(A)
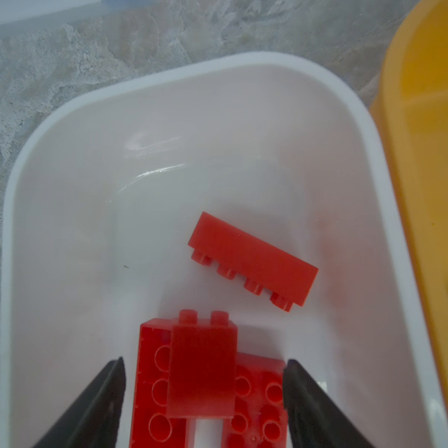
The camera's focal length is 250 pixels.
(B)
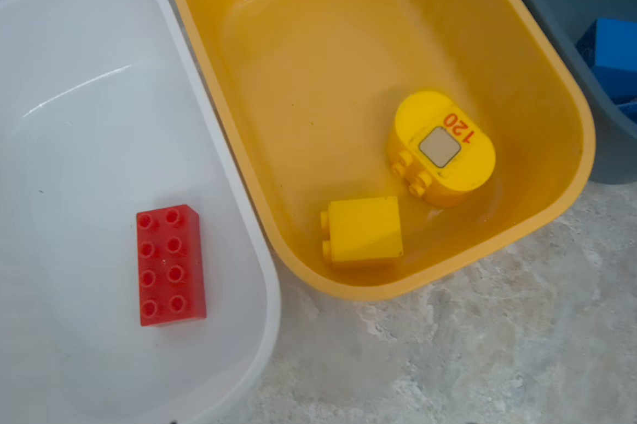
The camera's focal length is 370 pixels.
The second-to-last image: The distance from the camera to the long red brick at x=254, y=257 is five inches.
